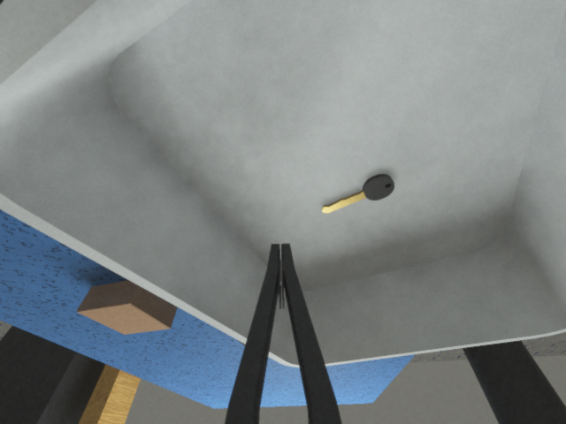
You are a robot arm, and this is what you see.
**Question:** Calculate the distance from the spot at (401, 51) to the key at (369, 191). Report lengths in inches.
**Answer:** 3.3

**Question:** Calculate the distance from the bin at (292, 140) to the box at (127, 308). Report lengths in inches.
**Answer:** 9.6

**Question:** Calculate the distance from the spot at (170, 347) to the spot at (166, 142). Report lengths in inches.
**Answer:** 16.6

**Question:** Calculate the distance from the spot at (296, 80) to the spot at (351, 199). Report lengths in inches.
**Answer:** 3.5

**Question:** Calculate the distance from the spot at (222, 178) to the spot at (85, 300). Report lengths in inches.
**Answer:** 9.1

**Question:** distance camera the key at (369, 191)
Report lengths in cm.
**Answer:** 16.6

